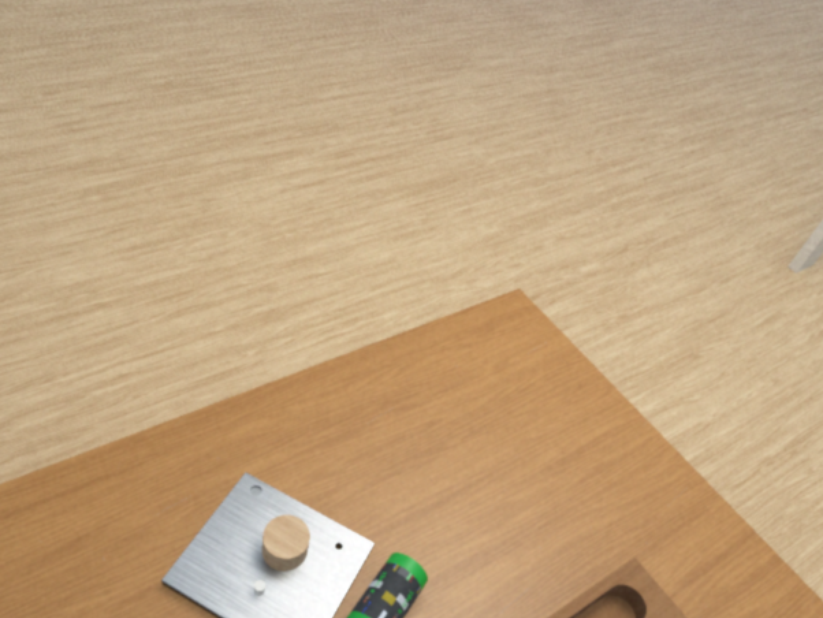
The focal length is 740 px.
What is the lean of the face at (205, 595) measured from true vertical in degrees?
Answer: 89
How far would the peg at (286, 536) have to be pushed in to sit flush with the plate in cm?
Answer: 3.2
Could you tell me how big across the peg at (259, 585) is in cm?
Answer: 1.2
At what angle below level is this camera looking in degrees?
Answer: 44
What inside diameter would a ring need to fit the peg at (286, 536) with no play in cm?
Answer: 5.3
